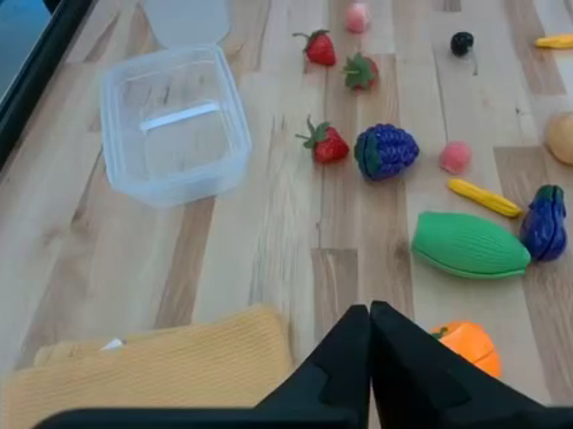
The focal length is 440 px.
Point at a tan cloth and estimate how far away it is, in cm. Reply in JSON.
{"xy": [201, 365], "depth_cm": 29.1}
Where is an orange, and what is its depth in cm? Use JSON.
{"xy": [463, 335], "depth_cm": 28.4}
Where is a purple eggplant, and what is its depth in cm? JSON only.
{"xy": [541, 234], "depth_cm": 33.6}
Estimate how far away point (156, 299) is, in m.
0.353
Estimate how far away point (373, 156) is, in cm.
37.4
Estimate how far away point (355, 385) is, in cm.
6.5
